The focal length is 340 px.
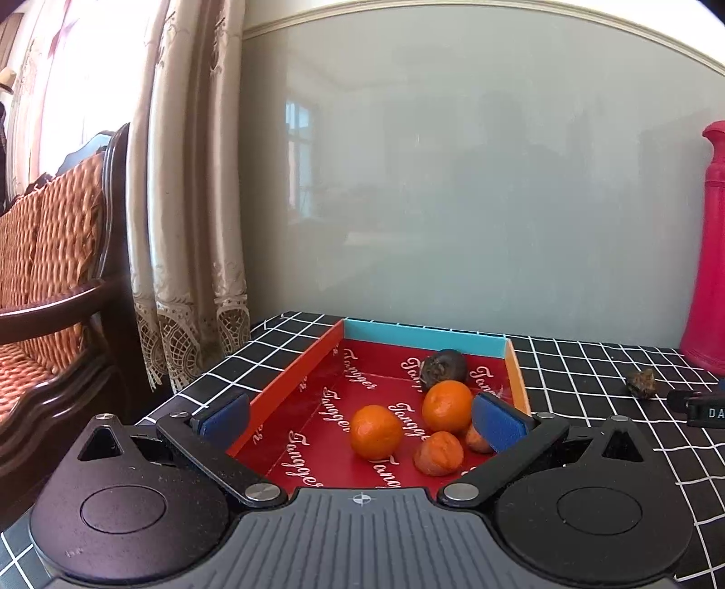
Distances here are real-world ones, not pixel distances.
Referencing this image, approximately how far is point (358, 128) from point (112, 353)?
0.610 m

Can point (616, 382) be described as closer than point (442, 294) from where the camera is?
Yes

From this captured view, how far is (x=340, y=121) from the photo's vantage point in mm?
486

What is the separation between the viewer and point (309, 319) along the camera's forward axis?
1.681 feet

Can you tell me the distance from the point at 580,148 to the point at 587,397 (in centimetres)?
35.9

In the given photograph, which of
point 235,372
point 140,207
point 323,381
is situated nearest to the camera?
point 323,381

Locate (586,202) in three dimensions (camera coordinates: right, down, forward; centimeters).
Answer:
(33.5, -16.7, 40.9)

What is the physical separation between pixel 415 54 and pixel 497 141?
193 millimetres

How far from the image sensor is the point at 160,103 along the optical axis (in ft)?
1.263

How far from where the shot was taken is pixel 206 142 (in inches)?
18.43

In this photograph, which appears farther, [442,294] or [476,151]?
[442,294]

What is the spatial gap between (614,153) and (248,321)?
67.8 centimetres

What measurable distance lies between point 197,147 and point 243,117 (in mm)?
124

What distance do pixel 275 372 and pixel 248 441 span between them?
0.552 feet

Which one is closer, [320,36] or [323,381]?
[323,381]

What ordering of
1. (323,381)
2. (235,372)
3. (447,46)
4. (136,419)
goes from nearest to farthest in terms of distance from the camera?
(323,381), (235,372), (447,46), (136,419)

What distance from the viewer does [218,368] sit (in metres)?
0.353

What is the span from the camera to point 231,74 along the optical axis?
0.430 m

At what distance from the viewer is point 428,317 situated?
1.759ft

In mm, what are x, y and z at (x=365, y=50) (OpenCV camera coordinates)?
(3, -431, 434)

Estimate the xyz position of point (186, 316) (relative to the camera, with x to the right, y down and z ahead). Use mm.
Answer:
(-288, 4, 501)

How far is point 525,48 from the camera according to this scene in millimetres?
359

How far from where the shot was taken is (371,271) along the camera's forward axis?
54.4 centimetres
